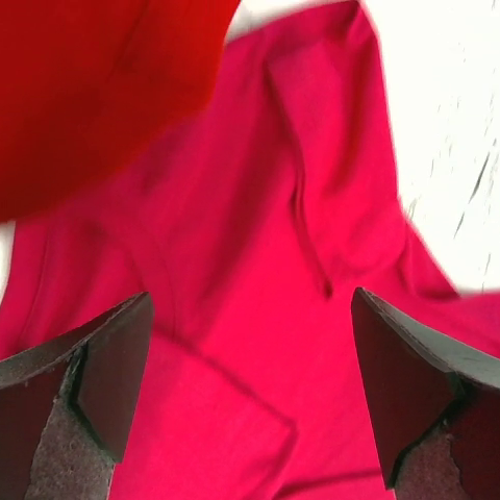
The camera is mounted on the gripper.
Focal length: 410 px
[INFO] the cloth seen at 252,219 forward offset from the gripper tips along the gripper's pointing direction (m): 0.084
